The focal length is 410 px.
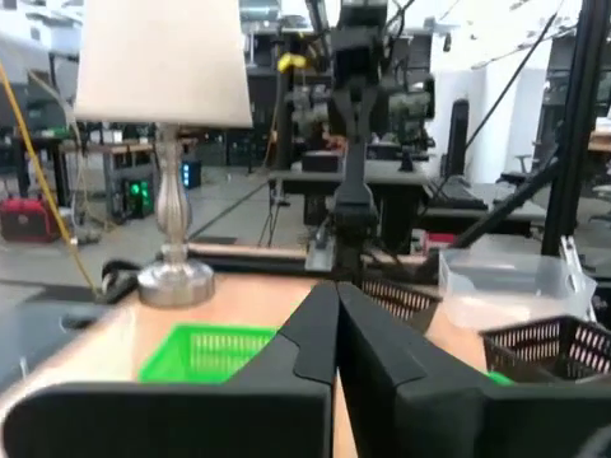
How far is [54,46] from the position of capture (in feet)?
15.338

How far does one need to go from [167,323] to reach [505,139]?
4000 millimetres

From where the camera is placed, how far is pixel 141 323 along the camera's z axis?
0.575 meters

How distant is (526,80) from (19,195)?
4.852 metres

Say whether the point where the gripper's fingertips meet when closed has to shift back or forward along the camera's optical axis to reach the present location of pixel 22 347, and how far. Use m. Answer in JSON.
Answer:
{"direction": "forward", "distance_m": 0.319}

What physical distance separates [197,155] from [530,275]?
499.9 cm

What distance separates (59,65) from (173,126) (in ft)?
16.533

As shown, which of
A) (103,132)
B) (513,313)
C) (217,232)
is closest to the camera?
(513,313)

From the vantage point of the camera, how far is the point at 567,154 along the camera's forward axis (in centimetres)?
69.5

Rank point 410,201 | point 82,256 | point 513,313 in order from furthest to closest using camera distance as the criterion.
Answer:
point 82,256
point 410,201
point 513,313

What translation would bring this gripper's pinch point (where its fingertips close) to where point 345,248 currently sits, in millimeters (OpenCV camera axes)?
(67, 17, 667)

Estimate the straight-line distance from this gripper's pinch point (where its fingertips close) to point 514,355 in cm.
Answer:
39.4

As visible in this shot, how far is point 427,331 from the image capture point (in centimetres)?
58.2

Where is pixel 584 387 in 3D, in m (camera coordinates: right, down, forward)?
(0.025, 0.014, 0.037)

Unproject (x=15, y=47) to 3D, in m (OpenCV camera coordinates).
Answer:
(-3.200, -2.003, 4.431)

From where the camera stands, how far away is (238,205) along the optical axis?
4800 mm

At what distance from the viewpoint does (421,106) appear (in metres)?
0.509

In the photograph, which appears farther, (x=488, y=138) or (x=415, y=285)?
(x=488, y=138)

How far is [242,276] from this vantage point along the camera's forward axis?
768 mm

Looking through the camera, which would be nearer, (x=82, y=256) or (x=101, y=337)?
(x=101, y=337)

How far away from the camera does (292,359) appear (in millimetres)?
65

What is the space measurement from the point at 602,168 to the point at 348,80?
15.132 feet

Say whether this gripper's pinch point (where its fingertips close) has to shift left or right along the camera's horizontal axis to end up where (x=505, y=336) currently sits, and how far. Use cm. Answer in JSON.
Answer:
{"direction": "right", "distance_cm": 22.8}

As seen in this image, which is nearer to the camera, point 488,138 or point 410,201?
point 410,201

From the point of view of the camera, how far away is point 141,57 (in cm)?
50.1

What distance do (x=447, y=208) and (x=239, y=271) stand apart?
2.009 feet

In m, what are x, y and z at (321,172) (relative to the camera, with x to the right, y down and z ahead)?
(0.045, -0.166, 1.219)
